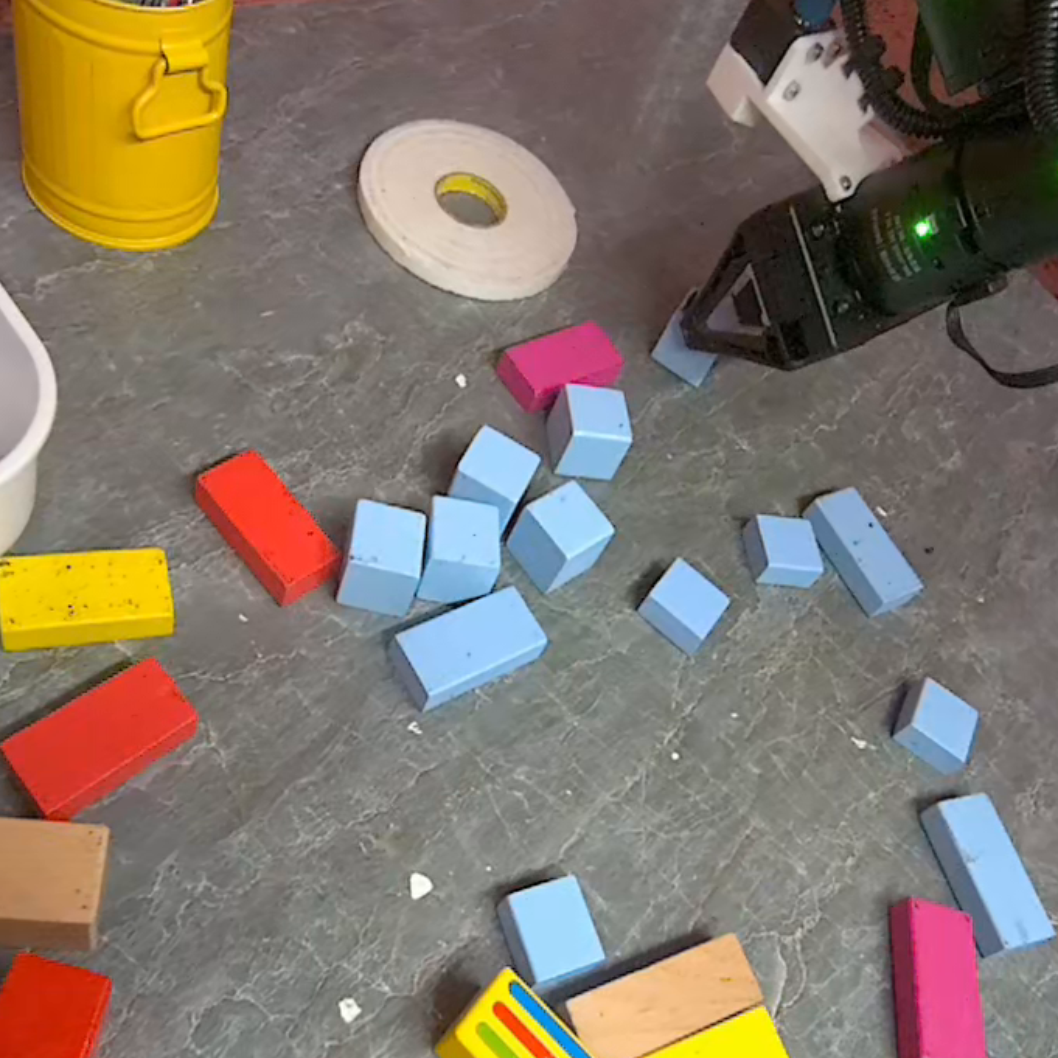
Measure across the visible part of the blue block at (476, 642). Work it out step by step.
Actual size ≈ 6.1 cm
Endpoints: (402, 676), (533, 617)
Size in the image = sqrt((533 - 402)^2 + (676 - 617)^2) = 144 px
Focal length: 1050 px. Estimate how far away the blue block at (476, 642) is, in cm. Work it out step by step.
Depth = focal length * actual size / size in the image = 1050 * 6.1 / 144 = 44.5 cm
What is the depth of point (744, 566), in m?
0.51
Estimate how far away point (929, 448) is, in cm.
59.2
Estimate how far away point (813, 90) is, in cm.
44.6
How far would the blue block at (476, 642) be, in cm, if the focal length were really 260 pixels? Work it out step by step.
Depth = focal length * actual size / size in the image = 260 * 6.1 / 144 = 11.0 cm
